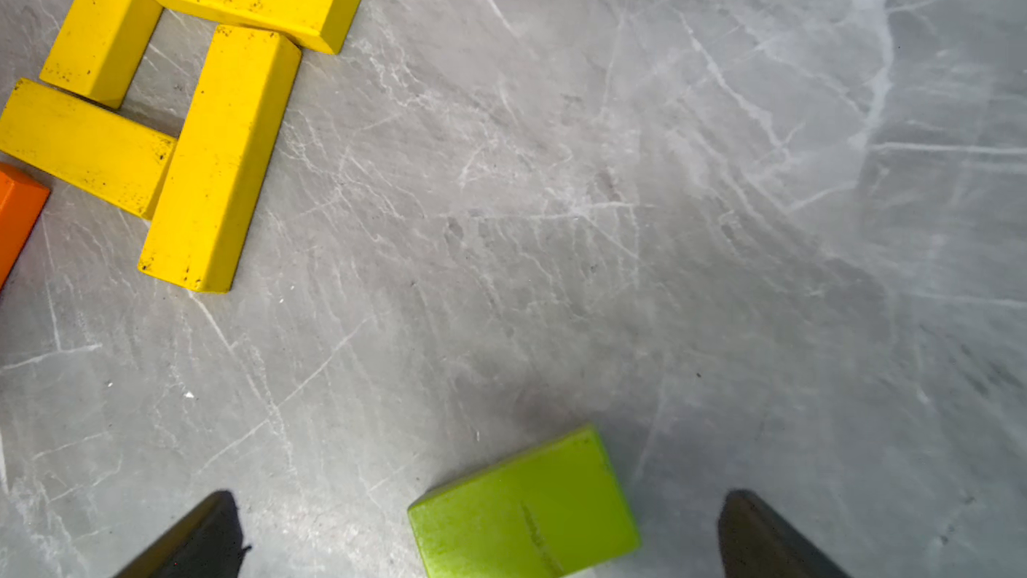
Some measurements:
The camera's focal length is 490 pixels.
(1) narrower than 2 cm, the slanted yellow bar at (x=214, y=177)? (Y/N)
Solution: N
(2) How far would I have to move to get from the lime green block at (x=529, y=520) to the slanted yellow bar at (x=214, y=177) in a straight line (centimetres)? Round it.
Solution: Approximately 15 cm
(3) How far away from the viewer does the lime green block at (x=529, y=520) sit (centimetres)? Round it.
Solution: Approximately 13 cm
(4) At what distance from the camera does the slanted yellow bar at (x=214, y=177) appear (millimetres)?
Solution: Approximately 174 mm
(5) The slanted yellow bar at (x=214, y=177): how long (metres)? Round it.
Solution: Approximately 0.09 m
